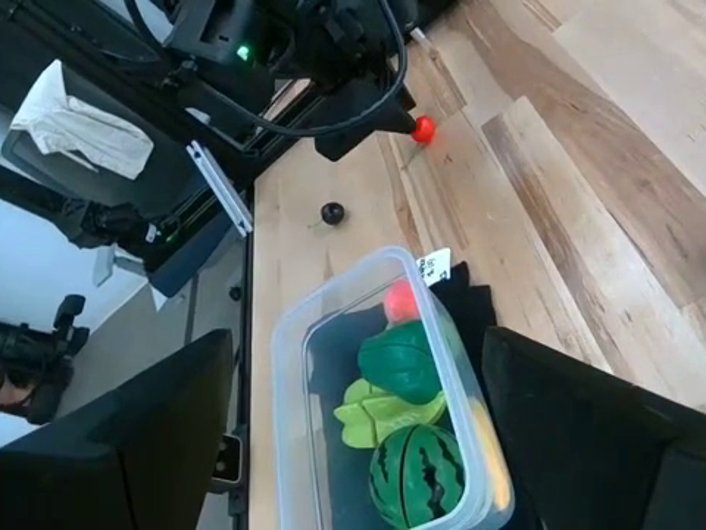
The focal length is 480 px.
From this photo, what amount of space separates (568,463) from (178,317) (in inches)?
105.80

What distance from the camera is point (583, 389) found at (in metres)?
0.077

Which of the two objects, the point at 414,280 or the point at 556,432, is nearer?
the point at 556,432

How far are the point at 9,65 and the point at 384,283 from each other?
2.954m

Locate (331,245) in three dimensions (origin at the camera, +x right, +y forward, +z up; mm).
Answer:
(-23, 499, 21)

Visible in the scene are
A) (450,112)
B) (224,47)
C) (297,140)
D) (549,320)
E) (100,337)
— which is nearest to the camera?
(224,47)

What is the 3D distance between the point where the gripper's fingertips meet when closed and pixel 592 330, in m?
0.226

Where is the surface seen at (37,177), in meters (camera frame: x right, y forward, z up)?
(-1.117, 1.608, 0.310)

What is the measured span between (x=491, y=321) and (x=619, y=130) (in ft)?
0.518

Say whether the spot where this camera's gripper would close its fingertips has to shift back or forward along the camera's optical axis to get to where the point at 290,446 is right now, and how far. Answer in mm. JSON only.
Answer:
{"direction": "forward", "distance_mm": 181}

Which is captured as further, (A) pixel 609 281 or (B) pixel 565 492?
(A) pixel 609 281

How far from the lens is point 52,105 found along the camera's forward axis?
149.4cm

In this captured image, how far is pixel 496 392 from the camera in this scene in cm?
10.1

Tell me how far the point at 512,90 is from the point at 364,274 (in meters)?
0.230

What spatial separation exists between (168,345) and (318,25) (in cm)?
244.5

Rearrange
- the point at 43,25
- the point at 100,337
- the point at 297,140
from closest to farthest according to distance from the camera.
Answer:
the point at 43,25, the point at 297,140, the point at 100,337

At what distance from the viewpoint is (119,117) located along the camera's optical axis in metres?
1.629

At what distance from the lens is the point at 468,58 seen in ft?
1.604

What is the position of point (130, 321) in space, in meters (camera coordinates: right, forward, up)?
(-1.466, 3.040, -0.373)

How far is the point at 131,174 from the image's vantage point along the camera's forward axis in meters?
1.691

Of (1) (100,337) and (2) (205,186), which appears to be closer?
(2) (205,186)

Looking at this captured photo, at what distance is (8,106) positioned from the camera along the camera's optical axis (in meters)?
2.421

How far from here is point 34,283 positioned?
9.449ft

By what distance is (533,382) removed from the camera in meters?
0.087

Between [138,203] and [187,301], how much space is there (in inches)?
36.19

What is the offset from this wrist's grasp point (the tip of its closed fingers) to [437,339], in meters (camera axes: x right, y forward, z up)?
(0.040, 0.143, -0.020)

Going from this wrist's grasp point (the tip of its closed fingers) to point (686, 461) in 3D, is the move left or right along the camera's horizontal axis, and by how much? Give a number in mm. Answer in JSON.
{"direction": "right", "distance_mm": 35}
